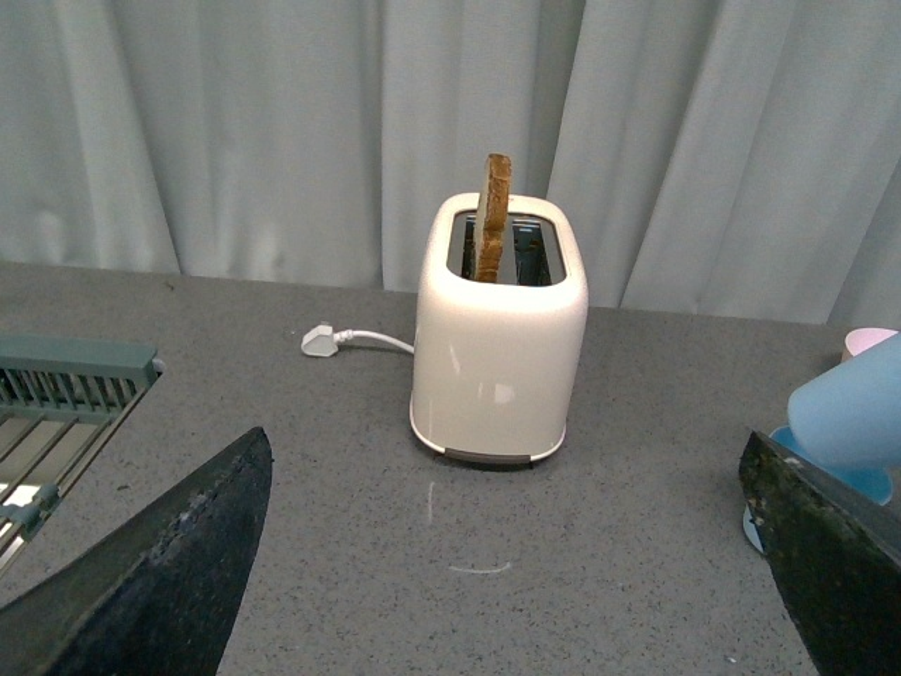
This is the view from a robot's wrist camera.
Would the held cup at pixel (x=851, y=407) remain out ahead of the end effector after it moves 12 cm forward? yes
The held cup at pixel (x=851, y=407) - right of the hand or not? yes
